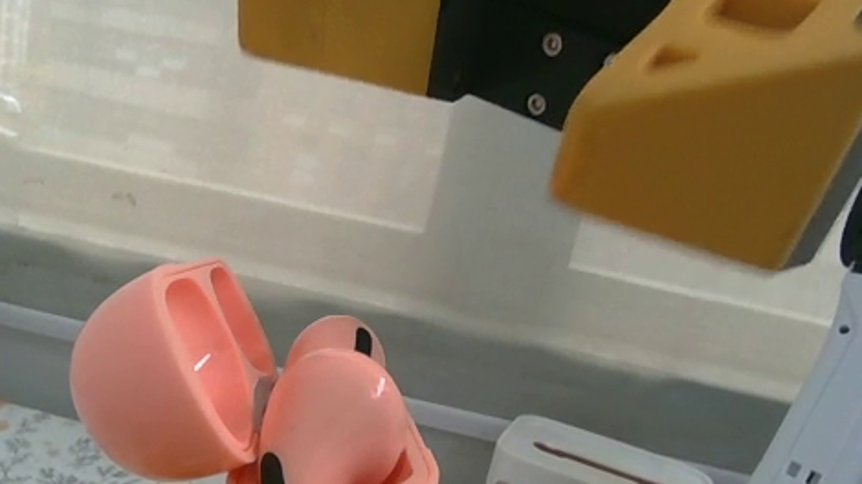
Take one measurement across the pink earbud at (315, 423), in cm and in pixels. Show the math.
Actual size ≈ 1.4 cm
Endpoints: (263, 423), (408, 423)
Apparent size = 408 - 263 = 145 px
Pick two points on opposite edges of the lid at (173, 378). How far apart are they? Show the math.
Actual size ≈ 2.0 cm
Endpoints: (147, 273), (198, 476)
Apparent size = √((198 - 147)² + (476 - 273)²) = 209 px
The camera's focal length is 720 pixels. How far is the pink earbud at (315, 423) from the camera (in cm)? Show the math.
Depth = focal length · actual size / apparent size = 720 · 1.4 / 145 = 7.0 cm
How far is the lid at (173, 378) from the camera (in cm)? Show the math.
Depth = focal length · actual size / apparent size = 720 · 2.0 / 209 = 6.9 cm
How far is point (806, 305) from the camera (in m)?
0.751
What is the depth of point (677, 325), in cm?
76.7
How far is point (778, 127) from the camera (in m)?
0.086
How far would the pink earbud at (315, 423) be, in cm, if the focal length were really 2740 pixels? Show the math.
Depth = focal length · actual size / apparent size = 2740 · 1.4 / 145 = 26.5 cm
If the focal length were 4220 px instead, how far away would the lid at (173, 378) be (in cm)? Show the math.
Depth = focal length · actual size / apparent size = 4220 · 2.0 / 209 = 40.4 cm
